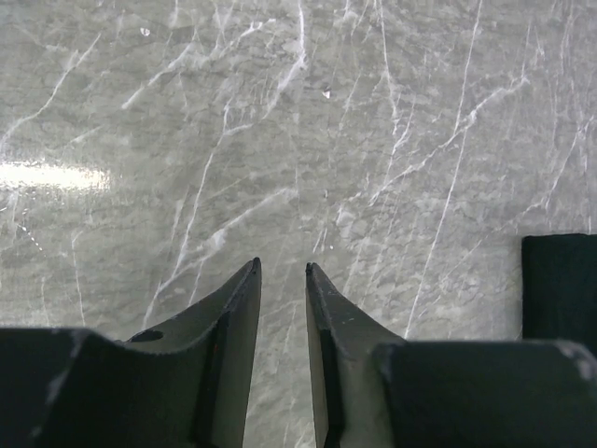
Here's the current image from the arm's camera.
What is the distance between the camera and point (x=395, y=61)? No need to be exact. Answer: 422 mm, roughly.
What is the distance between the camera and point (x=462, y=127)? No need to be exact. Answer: 478 mm, roughly.
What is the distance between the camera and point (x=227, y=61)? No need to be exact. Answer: 327 mm, roughly.
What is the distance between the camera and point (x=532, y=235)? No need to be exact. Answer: 557 mm, roughly.
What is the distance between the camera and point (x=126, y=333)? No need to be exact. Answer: 291 mm, roughly.
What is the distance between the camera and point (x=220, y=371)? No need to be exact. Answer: 80 mm, roughly.
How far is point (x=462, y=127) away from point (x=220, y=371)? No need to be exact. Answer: That's roughly 489 mm.
